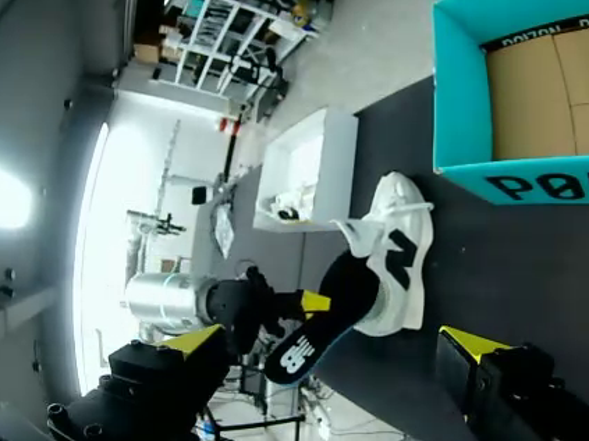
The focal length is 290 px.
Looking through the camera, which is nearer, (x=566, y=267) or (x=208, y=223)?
(x=566, y=267)

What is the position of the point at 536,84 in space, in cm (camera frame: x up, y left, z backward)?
(21.1, -35.0, -29.2)

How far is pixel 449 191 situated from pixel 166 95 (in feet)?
17.524

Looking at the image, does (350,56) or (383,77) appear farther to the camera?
(350,56)

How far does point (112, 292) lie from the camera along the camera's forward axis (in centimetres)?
406.6

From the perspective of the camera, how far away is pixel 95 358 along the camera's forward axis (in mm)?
1910

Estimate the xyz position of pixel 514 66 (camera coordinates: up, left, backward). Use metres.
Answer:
(0.256, -0.340, -0.325)

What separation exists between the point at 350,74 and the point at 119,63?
4.279m

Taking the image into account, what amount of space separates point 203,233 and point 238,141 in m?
3.242

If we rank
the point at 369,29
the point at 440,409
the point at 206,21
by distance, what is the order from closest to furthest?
the point at 440,409
the point at 369,29
the point at 206,21

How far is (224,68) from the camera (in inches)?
178.84

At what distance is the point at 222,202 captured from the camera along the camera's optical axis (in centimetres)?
168.4

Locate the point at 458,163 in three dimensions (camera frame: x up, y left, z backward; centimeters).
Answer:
(7.2, -19.9, -31.6)

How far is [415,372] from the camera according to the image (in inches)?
16.94

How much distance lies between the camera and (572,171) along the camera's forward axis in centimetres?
17.2

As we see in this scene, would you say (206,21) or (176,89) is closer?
(206,21)

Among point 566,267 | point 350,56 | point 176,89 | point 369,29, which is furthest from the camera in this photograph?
point 176,89

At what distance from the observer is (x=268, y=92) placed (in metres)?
3.847

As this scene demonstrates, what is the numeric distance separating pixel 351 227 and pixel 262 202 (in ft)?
1.813

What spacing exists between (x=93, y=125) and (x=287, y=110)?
3.393 meters

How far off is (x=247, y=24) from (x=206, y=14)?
1.095 m

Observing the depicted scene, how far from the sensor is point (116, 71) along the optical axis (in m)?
4.026

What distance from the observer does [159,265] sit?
4306mm
